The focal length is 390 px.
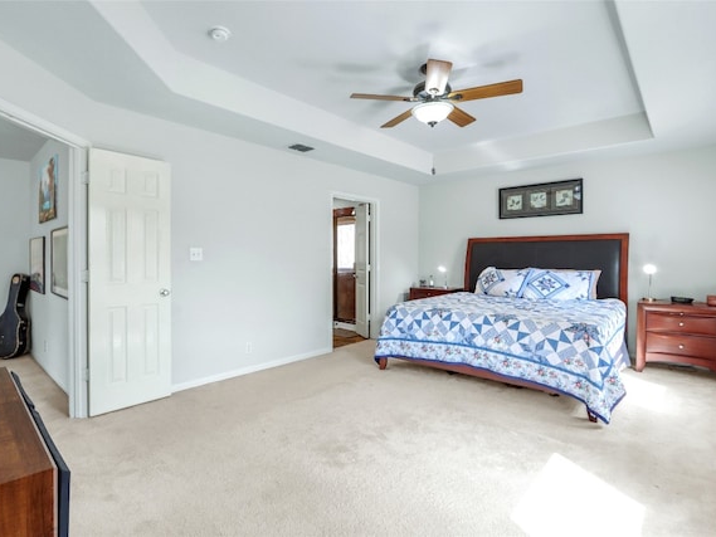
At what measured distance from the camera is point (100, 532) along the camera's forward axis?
5.56 feet

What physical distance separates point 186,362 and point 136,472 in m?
1.48

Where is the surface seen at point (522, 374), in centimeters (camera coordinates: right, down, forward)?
(136, 87, 331)

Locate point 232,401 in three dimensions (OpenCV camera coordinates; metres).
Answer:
(-1.04, 1.10, 3.23)

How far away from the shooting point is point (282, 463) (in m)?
2.27

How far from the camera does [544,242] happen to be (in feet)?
16.9

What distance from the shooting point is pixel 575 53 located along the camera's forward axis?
291cm

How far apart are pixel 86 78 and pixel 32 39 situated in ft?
1.46

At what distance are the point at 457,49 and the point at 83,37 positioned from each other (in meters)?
2.35

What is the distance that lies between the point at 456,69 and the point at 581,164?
8.83 ft

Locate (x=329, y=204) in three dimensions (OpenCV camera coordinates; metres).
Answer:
(-0.37, -0.80, 4.90)

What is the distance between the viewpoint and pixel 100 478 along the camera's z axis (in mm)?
2099

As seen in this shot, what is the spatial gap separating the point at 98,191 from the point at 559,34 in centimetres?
347

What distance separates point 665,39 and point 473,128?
2.33 m

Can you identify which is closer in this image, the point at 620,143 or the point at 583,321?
the point at 583,321

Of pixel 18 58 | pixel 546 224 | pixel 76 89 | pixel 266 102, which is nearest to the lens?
pixel 18 58

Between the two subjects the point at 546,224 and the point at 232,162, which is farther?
the point at 546,224

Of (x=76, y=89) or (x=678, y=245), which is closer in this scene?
(x=76, y=89)

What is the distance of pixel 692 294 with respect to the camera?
4326 millimetres

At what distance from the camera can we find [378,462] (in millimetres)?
2308

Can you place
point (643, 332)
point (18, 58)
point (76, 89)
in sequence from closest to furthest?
1. point (18, 58)
2. point (76, 89)
3. point (643, 332)

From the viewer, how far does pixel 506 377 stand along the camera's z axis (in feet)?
11.2

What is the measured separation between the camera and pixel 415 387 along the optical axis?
3.61m
